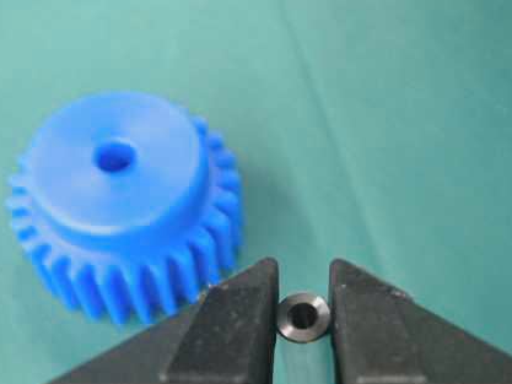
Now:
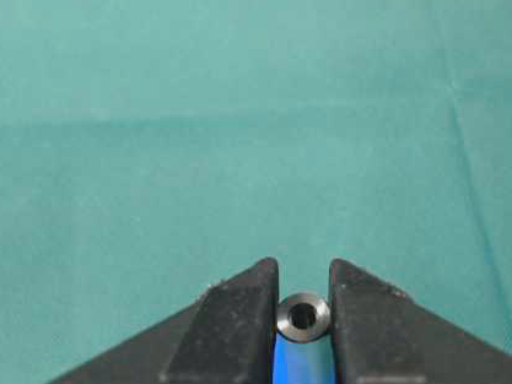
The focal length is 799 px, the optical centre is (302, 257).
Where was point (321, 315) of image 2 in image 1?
moved
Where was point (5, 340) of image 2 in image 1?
out of view
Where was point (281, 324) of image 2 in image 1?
moved
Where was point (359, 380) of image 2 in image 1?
on the gripper
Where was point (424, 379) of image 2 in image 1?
on the gripper
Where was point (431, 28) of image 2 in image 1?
out of view
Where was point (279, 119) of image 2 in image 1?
out of view
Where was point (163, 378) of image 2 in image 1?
on the gripper
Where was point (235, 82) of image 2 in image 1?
out of view
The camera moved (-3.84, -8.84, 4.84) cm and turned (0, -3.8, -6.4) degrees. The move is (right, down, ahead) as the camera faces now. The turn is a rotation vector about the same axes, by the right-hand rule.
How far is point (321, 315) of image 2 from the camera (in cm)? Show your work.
Match in image 1: it moved, so can't triangulate
Estimated depth ~ 14.6 cm
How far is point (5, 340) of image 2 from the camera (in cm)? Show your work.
Match in image 1: out of view, so can't triangulate
Estimated depth ~ 28.4 cm
